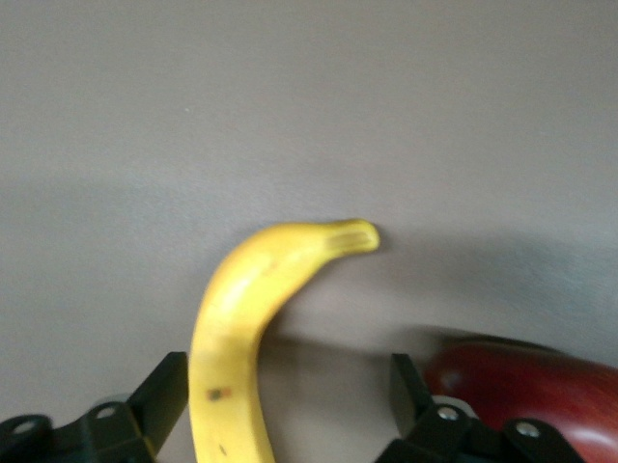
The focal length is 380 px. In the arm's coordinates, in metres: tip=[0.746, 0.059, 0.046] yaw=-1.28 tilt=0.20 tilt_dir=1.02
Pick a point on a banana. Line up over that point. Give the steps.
Banana: at (241, 309)
Where the gripper would land: (305, 351)
Gap right in the picture ≈ -0.024 m
Gap up in the picture ≈ 0.028 m
Picture right, in the arm's axes = (cos(yaw), sin(yaw)) = (cos(-1.28), sin(-1.28)) = (0.287, -0.958)
Picture up, in the arm's axes = (-sin(yaw), cos(yaw)) = (0.958, 0.287)
Move = gap right × picture right + gap up × picture up = -0.024 × (0.287, -0.958) + 0.028 × (0.958, 0.287) = (0.020, 0.031) m
New position = tip + move = (0.746, 0.059) + (0.020, 0.031) = (0.766, 0.090) m
Distance to move = √(0.020² + 0.031²) = 0.037 m
Lined up before the move (within 0.02 m)? 0.037 ≥ 0.02, so no
